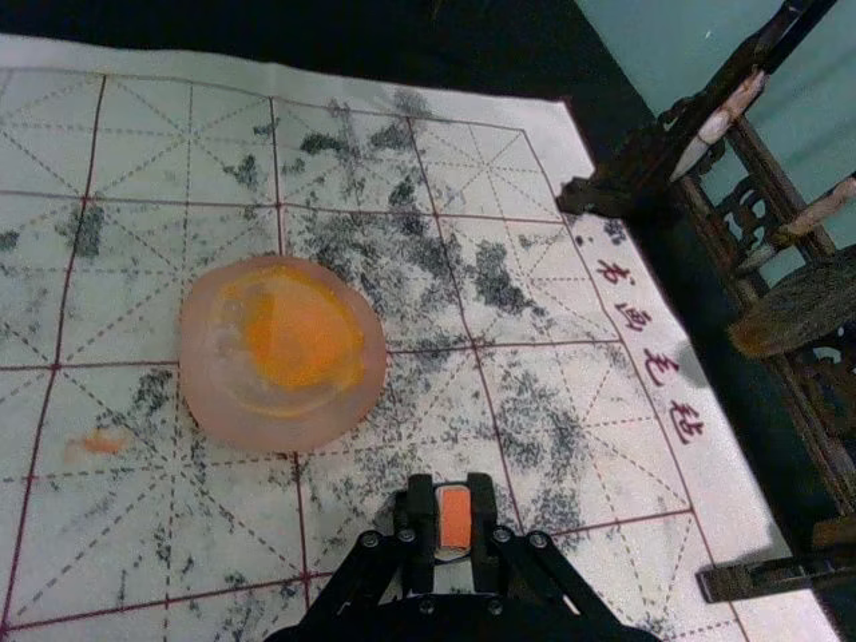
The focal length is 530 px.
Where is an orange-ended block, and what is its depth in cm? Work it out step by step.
Pixel: (456, 518)
Edges: (454, 487), (454, 547)
Size in pixels = 547 − 487 = 60 px
Real size ≈ 1.7 cm
Distance from the camera = focal length × real size / size in pixels = 530 × 1.7 / 60 = 15.0 cm
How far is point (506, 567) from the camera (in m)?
0.138
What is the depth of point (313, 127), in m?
0.355
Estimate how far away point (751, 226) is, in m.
0.288
